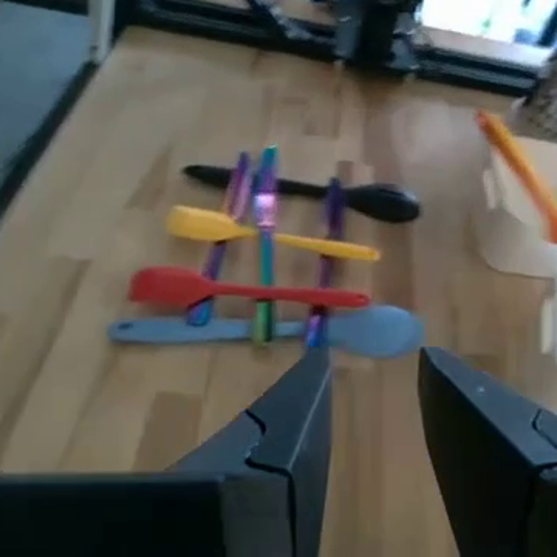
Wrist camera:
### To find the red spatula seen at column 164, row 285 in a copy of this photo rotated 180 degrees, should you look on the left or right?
right

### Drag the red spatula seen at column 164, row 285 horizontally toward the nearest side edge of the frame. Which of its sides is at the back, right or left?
right

